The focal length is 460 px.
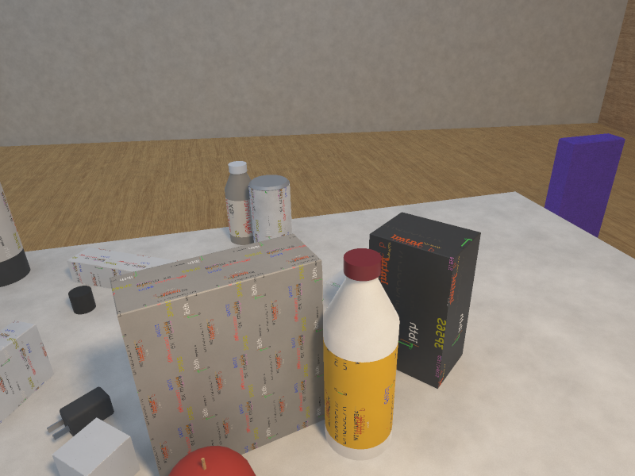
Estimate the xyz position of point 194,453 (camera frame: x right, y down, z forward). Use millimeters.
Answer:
(-96, 168, 363)

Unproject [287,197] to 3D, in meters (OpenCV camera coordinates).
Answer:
(-0.048, -0.064, 0.746)

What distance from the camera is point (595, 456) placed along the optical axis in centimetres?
42.5

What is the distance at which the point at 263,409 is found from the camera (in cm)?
42.3

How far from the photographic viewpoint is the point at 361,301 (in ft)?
1.196

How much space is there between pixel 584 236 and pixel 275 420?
2.151 feet

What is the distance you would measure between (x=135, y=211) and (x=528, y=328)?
7.964 ft

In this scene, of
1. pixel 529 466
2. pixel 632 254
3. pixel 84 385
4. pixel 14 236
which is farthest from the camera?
pixel 632 254

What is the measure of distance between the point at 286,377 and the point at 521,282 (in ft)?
1.409

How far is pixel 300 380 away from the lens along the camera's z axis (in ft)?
1.412

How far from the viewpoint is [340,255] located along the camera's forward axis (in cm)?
77.2

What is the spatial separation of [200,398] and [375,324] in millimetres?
158

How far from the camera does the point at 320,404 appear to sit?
45.6cm

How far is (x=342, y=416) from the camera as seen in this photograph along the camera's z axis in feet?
1.337

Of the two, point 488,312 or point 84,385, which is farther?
point 488,312

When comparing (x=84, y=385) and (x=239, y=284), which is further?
(x=84, y=385)

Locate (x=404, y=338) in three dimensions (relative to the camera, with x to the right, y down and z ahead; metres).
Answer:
(0.094, 0.109, 0.504)

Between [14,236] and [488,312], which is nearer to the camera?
[488,312]

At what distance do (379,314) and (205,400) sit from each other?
0.163 m

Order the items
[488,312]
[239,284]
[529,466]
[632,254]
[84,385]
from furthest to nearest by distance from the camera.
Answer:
[632,254], [488,312], [84,385], [529,466], [239,284]

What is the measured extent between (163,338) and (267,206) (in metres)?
0.407

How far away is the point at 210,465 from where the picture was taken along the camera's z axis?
348mm

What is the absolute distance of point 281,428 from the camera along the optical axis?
0.444 metres
